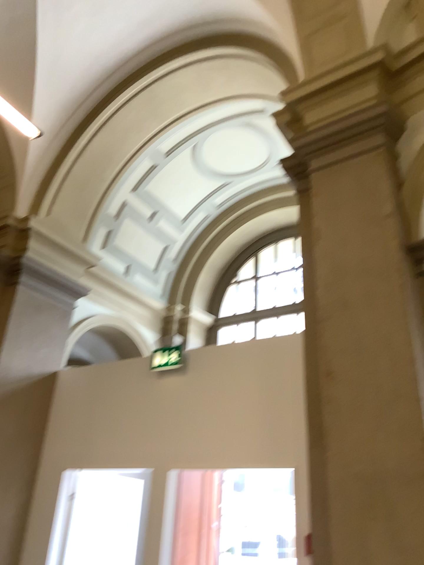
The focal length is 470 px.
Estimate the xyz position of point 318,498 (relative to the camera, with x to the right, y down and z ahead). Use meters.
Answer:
(0.61, 1.26, 2.71)

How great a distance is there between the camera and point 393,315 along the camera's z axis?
2.69 m

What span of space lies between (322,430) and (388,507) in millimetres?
573

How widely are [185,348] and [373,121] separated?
2704 mm

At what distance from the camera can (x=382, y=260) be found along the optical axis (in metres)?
2.87

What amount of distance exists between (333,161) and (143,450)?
3131 millimetres

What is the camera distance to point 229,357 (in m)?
4.40

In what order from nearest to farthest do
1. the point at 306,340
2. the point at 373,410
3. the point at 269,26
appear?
1. the point at 373,410
2. the point at 306,340
3. the point at 269,26

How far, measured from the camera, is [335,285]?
3010mm

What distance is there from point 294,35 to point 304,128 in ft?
3.56

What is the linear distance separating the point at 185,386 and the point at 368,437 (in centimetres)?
232

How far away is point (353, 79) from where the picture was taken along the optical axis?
3604 millimetres

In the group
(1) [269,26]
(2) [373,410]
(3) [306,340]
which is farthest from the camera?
(1) [269,26]

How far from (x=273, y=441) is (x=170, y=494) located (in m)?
1.12

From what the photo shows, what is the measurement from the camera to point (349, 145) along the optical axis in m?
3.36

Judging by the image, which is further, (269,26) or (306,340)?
(269,26)

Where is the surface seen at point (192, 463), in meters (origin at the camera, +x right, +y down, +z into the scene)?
(-0.18, 1.62, 4.16)

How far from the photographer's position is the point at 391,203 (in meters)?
3.03

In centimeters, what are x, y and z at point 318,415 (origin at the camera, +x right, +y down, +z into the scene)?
(64, 82, 288)

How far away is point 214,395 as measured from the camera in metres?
4.32

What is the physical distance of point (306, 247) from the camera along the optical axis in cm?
346

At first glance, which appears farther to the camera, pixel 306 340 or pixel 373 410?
pixel 306 340
